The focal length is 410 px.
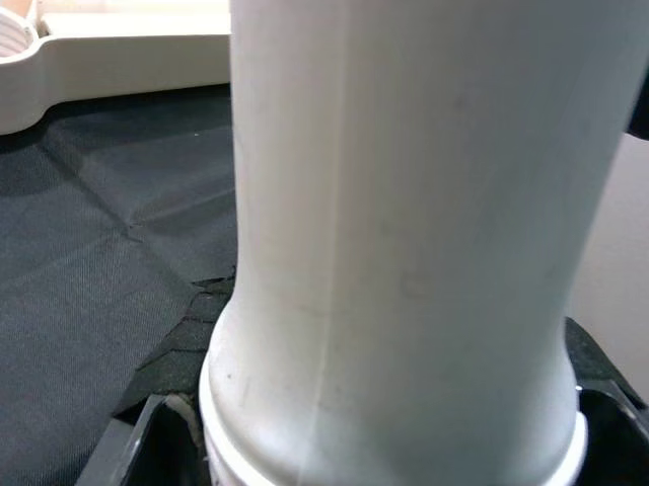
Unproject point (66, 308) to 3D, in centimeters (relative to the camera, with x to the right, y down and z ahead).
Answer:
(-8.8, 2.2, 13.7)

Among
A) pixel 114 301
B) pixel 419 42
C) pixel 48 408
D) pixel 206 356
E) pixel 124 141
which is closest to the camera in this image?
pixel 419 42

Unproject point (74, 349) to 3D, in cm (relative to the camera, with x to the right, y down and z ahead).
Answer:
(-7.9, 3.3, 12.8)

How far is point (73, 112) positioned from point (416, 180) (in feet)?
0.733

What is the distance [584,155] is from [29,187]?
19.8 cm

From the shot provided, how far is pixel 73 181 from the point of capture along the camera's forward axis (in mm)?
181

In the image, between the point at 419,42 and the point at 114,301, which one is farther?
the point at 114,301

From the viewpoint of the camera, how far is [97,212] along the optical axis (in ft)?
0.570

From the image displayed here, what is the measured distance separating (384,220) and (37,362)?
0.403 ft

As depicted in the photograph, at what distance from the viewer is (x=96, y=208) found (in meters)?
0.175

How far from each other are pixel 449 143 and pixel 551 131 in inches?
0.51

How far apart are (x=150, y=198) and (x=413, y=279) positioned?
16.7 centimetres

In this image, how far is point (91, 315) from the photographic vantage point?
13.9cm

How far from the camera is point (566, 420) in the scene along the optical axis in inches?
2.44

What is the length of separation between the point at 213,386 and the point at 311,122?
0.042 m

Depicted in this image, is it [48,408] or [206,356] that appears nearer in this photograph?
[206,356]

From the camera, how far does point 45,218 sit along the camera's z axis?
16.2 cm

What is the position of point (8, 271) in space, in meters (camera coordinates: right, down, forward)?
(-0.109, 0.010, 0.140)

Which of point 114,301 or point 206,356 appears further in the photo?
point 114,301

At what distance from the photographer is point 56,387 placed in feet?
0.388

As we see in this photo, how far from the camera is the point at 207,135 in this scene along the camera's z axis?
0.780 ft

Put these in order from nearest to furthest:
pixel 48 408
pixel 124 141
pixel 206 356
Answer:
1. pixel 206 356
2. pixel 48 408
3. pixel 124 141

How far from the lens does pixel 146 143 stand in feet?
0.706
